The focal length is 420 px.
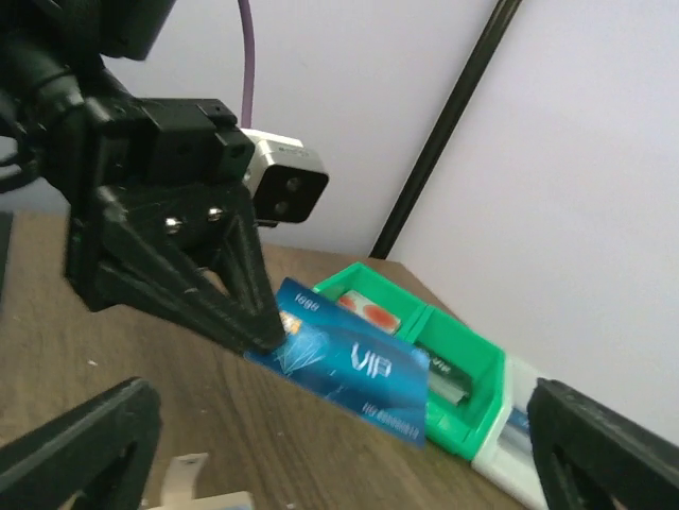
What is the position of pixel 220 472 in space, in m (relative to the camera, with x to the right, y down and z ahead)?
(-0.093, 0.172, 0.326)

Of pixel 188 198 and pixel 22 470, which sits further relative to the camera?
pixel 188 198

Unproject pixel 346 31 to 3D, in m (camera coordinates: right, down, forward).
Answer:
(0.014, -0.363, 0.668)

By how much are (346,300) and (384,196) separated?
388 millimetres

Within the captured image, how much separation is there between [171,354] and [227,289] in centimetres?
26.2

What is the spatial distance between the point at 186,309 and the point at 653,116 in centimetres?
69.3

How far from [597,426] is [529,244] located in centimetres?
69.9

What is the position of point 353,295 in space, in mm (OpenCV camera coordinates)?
(24, 59, 600)

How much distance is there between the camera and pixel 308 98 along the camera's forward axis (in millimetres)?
697

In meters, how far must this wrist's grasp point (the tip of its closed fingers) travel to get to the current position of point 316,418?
0.352

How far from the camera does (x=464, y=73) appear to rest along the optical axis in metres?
0.823

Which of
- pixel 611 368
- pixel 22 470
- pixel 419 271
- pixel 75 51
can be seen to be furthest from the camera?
pixel 419 271

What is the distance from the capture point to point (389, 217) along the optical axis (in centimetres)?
94.4

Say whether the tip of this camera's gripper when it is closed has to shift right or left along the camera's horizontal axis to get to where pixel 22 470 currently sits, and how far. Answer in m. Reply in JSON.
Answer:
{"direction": "left", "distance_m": 0.047}

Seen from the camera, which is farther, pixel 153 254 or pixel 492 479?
pixel 492 479

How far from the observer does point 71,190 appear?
0.559 feet

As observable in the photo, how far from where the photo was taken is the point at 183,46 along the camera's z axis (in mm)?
563

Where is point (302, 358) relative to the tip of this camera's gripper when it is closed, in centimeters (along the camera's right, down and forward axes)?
(-1.6, 0.9, 7.8)

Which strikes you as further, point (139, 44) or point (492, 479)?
point (492, 479)

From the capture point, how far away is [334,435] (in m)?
0.410

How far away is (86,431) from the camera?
71 millimetres

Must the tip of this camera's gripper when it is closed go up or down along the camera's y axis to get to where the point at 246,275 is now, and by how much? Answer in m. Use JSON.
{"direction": "up", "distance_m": 0.025}

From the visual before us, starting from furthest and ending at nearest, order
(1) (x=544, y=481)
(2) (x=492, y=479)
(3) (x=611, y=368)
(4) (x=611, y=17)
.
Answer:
(4) (x=611, y=17), (3) (x=611, y=368), (2) (x=492, y=479), (1) (x=544, y=481)

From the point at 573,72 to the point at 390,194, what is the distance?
39.9 centimetres

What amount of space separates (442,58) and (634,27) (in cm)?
30.2

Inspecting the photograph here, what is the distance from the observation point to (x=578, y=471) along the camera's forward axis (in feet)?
0.266

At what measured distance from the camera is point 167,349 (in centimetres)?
41.8
